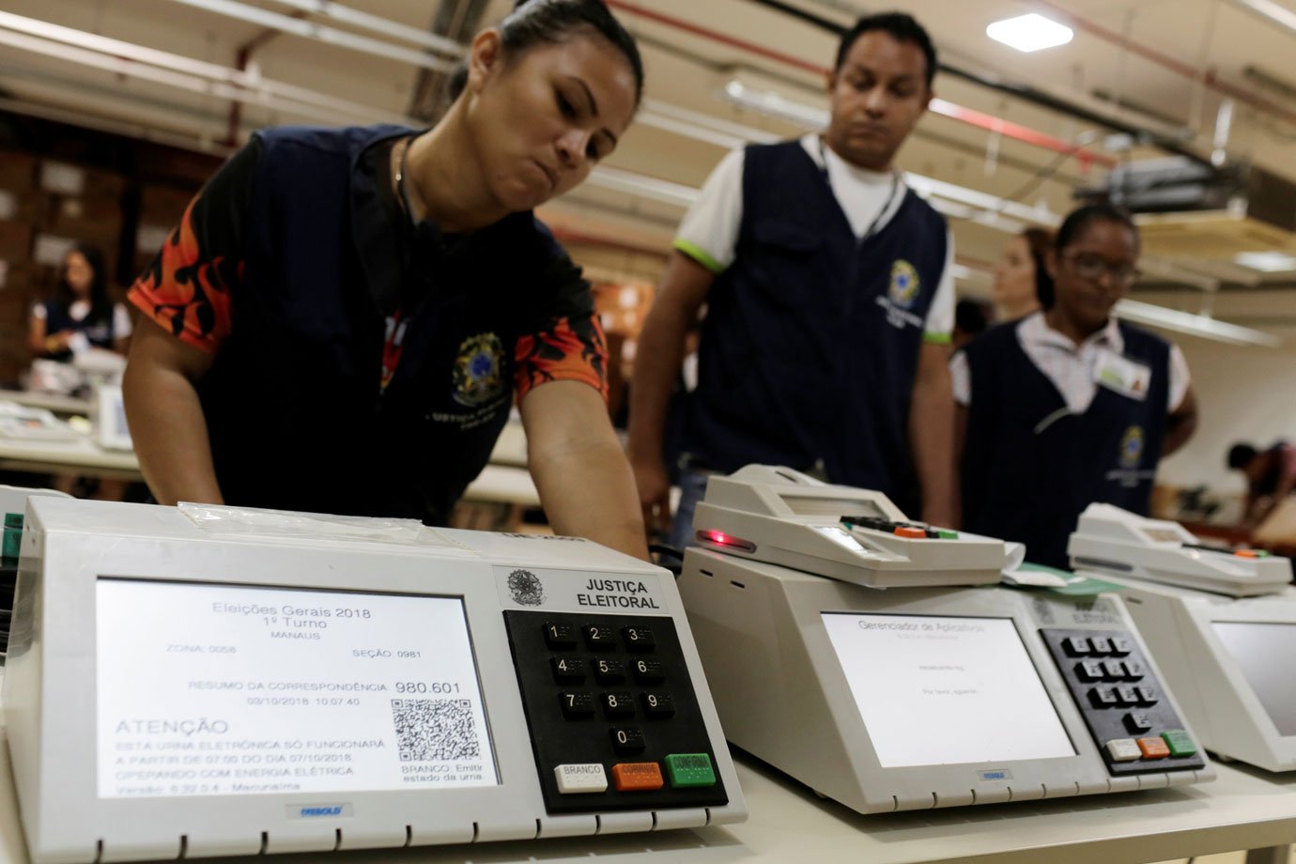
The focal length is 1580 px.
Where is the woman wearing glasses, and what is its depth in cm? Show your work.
Position in the image: (1068, 399)
Endpoints: (1026, 557), (1125, 212)
Size in the image = sqrt((1125 - 1026)**2 + (557 - 212)**2) = 359 px
True size ~ 69.0 cm
Depth = focal length * true size / size in the image = 1580 * 69.0 / 359 = 303.7 cm
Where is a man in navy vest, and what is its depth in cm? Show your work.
Position in the image: (812, 304)
Endpoints: (685, 542), (894, 13)
Size in the image = sqrt((894 - 685)**2 + (542 - 13)**2) = 569 px
True size ~ 94.0 cm
Depth = focal length * true size / size in the image = 1580 * 94.0 / 569 = 261.0 cm
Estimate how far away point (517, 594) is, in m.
1.586
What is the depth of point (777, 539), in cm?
177.0
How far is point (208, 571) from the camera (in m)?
1.500
